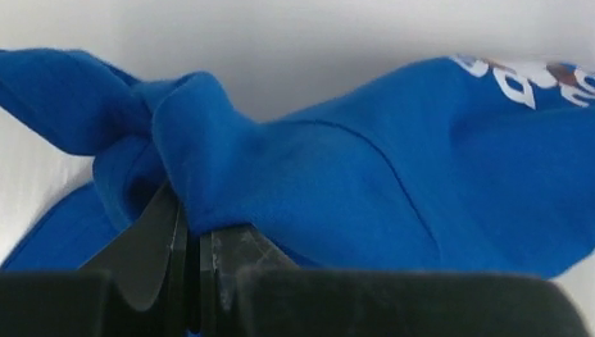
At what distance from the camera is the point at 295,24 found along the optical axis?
36.4 cm

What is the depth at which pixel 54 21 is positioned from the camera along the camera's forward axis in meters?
0.285

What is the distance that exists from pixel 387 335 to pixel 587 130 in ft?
1.124

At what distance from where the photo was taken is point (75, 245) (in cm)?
29.2

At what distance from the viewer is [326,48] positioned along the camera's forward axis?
37.8 centimetres

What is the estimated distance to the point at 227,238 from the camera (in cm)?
9.8

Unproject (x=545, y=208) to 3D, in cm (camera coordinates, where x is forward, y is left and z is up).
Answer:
(32.7, -13.1, -2.0)

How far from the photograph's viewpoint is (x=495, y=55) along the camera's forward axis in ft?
1.502

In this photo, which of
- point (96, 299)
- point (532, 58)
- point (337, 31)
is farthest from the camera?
point (532, 58)

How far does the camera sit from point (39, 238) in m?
0.284

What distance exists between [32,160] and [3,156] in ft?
0.051

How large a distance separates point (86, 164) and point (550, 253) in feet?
0.843

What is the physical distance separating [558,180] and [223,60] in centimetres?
20.0

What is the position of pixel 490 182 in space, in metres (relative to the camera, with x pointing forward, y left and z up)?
(0.313, -0.099, -0.006)

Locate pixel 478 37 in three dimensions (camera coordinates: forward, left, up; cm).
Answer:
(44.8, -13.8, 10.2)

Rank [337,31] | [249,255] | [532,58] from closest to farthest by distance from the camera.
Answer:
[249,255] → [337,31] → [532,58]

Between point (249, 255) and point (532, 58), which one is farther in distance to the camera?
point (532, 58)

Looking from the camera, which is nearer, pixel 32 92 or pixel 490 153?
pixel 32 92

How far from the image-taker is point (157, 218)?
10.6cm

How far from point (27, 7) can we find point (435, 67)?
23.0cm

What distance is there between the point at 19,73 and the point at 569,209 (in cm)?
29.6

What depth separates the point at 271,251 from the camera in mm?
93

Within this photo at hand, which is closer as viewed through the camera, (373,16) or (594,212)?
(594,212)
